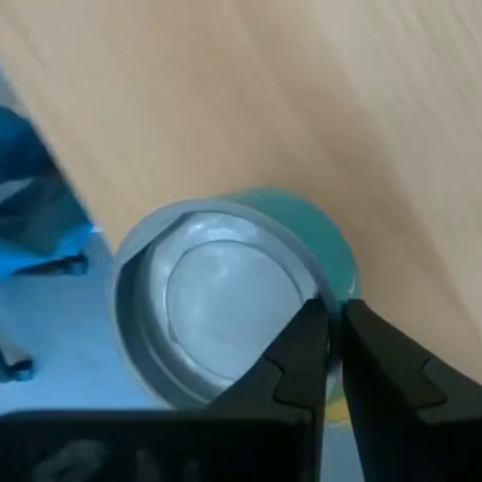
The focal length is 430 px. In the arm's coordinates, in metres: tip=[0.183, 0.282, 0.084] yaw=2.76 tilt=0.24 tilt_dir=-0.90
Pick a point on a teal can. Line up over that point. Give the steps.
Teal can: at (220, 322)
Going straight down, the gripper lands at: (354, 258)
Gap right in the image ≈ -0.033 m
Gap up in the image ≈ -0.008 m
Image right, in the arm's axes = (cos(yaw), sin(yaw)) = (cos(2.76), sin(2.76)) = (-0.928, 0.372)
Image up, in the arm's axes = (-sin(yaw), cos(yaw)) = (-0.372, -0.928)
Move = gap right × image right + gap up × image up = -0.033 × (-0.928, 0.372) + (-0.008) × (-0.372, -0.928) = (0.034, -0.005) m
Target = tip + move = (0.183, 0.282) + (0.034, -0.005) = (0.217, 0.277) m
Distance to move = √(0.034² + (-0.005)²) = 0.034 m
Lined up before moving (within 0.02 m)? 0.034 ≥ 0.02, so no
